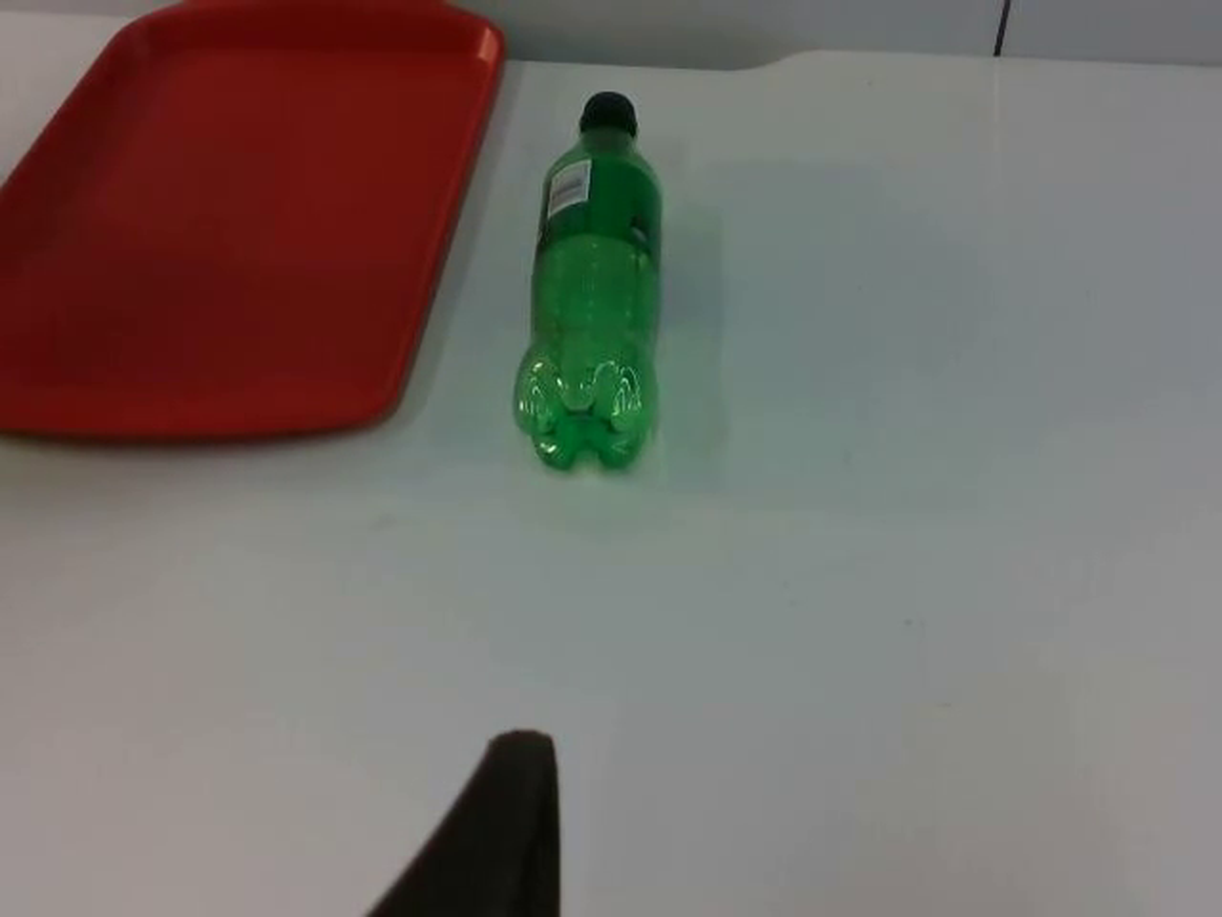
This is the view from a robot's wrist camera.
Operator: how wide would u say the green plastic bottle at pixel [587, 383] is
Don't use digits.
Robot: six centimetres
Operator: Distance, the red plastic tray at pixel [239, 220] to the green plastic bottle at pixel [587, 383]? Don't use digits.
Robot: twenty-seven centimetres
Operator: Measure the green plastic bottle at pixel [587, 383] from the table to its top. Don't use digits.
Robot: six centimetres
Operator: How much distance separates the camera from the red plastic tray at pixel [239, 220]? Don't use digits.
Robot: sixty-four centimetres
